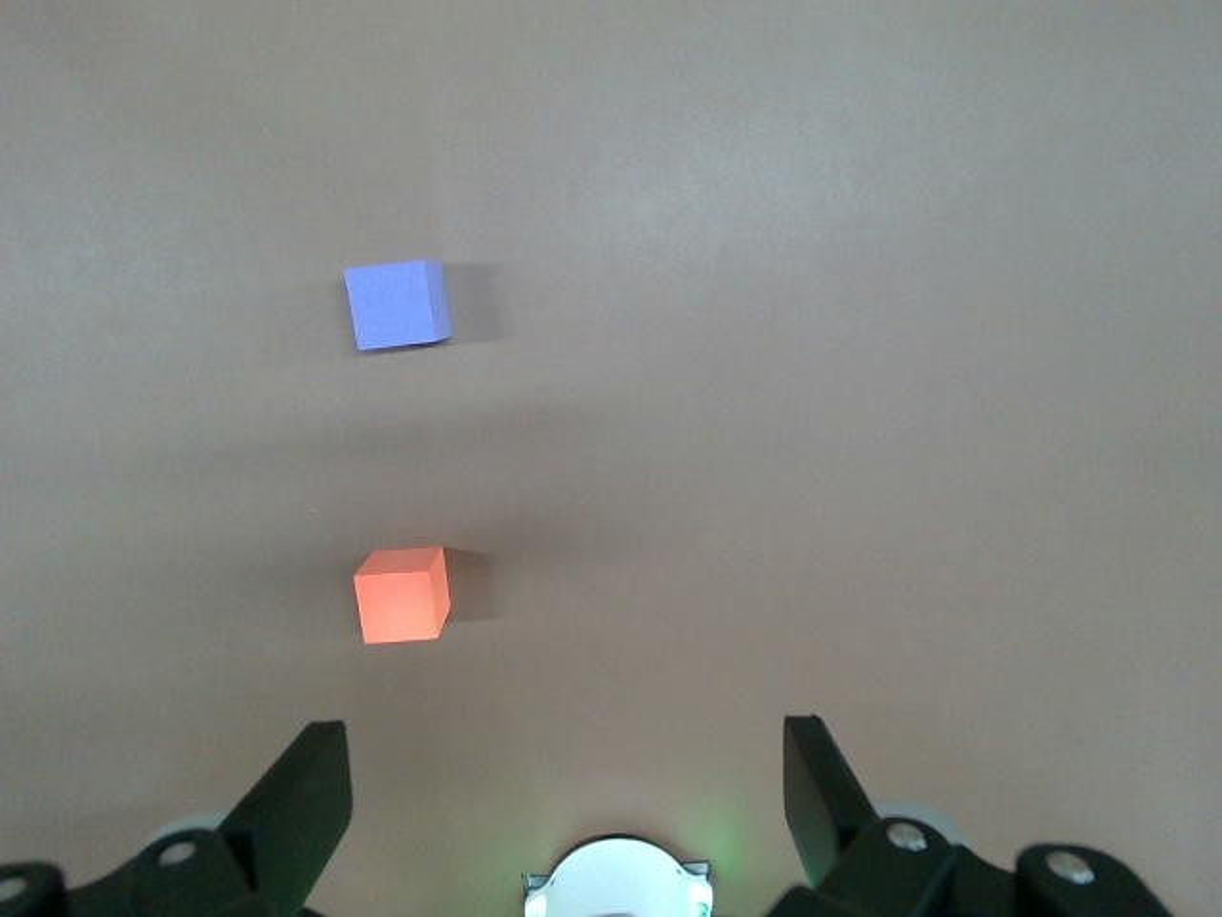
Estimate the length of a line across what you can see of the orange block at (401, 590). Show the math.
True span ~ 7.7 cm
Edges: (398, 551), (406, 640)
Span in the image = sqrt((406 - 398)**2 + (640 - 551)**2) = 89 px
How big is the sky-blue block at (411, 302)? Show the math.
True span ~ 6.9 cm
Edges: (353, 309), (446, 299)
Span in the image = sqrt((446 - 353)**2 + (309 - 299)**2) = 94 px
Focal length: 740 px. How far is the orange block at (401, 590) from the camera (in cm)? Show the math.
Depth = focal length * true span / span in the image = 740 * 7.7 / 89 = 64.0 cm
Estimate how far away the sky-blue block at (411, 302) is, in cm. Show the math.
Depth = focal length * true span / span in the image = 740 * 6.9 / 94 = 54.3 cm
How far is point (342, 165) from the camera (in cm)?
57.7
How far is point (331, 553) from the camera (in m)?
0.655
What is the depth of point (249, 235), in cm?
58.9
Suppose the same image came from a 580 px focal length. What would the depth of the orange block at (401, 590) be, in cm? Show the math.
Depth = focal length * true span / span in the image = 580 * 7.7 / 89 = 50.2 cm
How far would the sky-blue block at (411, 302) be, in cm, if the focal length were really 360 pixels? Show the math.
Depth = focal length * true span / span in the image = 360 * 6.9 / 94 = 26.4 cm
